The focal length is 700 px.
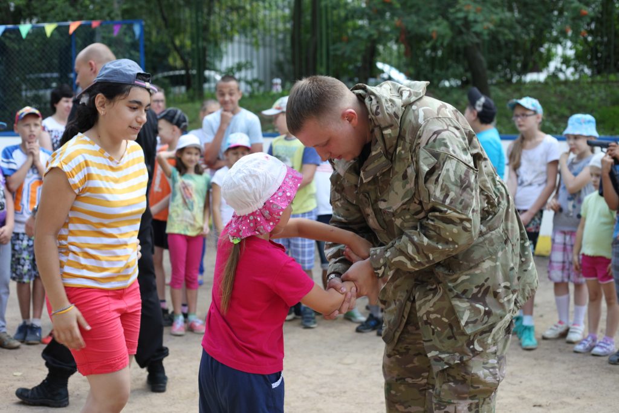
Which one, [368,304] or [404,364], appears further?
[368,304]

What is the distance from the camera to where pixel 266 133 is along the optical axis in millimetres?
11109

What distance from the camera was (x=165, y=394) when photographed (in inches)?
187

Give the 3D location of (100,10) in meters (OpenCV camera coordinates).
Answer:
(-4.13, -3.86, 13.80)

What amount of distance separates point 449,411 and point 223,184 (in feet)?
4.27

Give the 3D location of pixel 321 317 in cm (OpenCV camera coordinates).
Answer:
(12, 110, 696)

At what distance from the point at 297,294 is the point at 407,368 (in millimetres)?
718

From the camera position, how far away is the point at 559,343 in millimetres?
5984

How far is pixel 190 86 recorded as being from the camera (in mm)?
14734

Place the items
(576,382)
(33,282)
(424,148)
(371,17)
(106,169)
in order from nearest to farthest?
(424,148)
(106,169)
(576,382)
(33,282)
(371,17)

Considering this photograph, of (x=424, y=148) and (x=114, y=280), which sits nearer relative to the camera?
(x=424, y=148)

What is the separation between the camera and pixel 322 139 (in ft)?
8.89

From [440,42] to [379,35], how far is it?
1.06 meters

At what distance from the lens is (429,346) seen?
2902 mm

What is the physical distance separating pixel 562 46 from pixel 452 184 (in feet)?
37.7

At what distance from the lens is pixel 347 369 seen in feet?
17.5

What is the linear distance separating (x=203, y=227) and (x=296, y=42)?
28.4 feet

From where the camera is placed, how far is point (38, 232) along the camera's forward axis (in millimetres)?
2955

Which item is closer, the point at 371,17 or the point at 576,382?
the point at 576,382

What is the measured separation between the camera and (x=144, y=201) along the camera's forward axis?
10.8ft

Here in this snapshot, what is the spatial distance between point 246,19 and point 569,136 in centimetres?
986

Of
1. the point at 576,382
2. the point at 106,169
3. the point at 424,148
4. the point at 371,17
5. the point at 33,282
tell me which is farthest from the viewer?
the point at 371,17

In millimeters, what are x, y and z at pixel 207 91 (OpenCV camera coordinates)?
(-2178, -2468, 14961)
